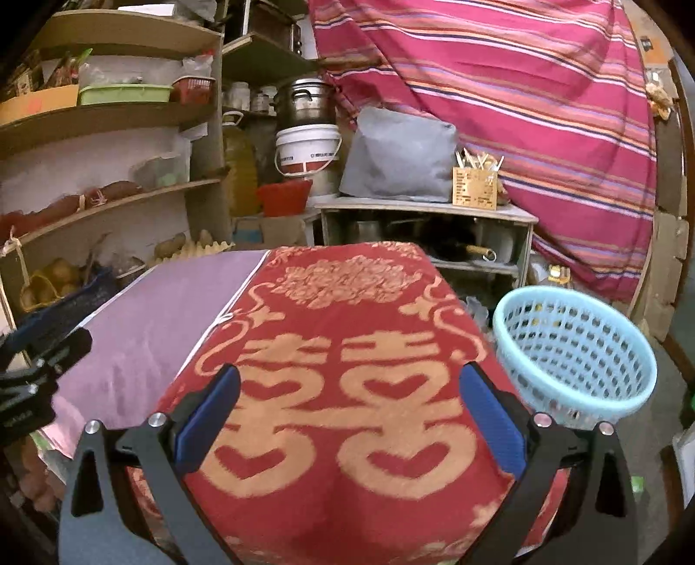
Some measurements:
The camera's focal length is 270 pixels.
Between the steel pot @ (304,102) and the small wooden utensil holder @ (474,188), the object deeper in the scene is the steel pot.
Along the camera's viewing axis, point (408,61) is 881mm out.
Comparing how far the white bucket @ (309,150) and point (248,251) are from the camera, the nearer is point (248,251).
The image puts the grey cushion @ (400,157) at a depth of 863mm.
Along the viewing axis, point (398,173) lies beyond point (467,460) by 751mm.
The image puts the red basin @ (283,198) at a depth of 935mm.
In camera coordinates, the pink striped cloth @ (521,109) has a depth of 802mm.
